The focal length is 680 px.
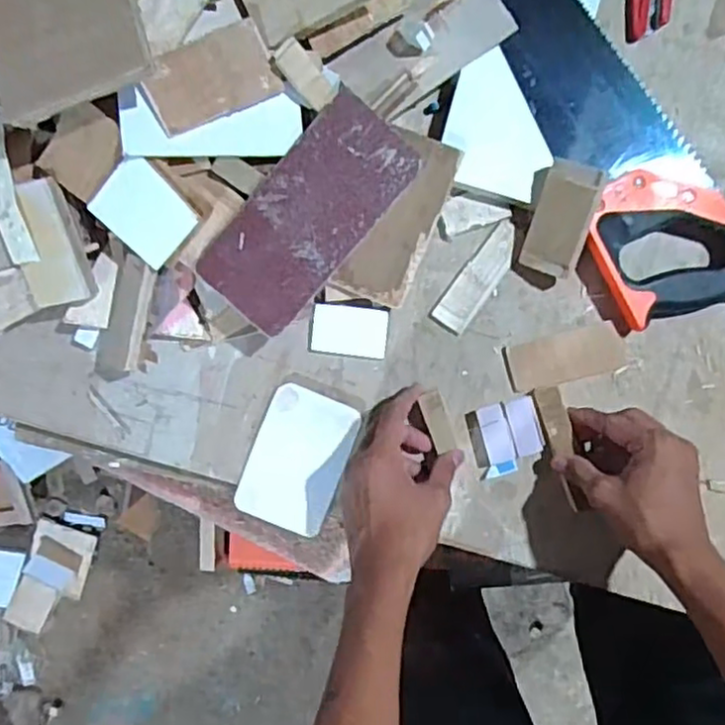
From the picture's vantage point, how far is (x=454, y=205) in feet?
1.946

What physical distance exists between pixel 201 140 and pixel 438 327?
0.252 metres

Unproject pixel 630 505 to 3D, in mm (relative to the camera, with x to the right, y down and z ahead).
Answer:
(196, 105, 501)

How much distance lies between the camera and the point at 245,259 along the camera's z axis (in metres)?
0.563

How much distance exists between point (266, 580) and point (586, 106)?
1067 millimetres

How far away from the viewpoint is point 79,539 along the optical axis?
1.373m

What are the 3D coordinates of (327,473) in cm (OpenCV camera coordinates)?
(-3.1, 10.0, 61.3)

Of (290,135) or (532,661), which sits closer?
(290,135)

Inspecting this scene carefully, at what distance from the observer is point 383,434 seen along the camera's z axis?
0.544m

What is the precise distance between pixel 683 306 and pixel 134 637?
48.53 inches

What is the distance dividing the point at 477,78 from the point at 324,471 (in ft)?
1.194

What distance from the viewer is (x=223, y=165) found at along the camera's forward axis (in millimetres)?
569

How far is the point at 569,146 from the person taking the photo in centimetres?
57.8

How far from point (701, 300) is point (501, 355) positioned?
0.168 meters

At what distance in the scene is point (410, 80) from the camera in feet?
1.869

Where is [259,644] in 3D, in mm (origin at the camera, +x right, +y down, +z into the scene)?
(-200, 549, 1332)

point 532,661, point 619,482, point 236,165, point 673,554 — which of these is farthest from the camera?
point 532,661

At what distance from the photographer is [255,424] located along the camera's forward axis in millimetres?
618

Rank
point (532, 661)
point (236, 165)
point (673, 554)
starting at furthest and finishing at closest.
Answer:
1. point (532, 661)
2. point (236, 165)
3. point (673, 554)

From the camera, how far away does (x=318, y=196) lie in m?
0.557

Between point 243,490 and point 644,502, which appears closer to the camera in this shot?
point 644,502

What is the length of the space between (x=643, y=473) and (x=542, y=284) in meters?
0.183

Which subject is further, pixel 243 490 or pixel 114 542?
pixel 114 542
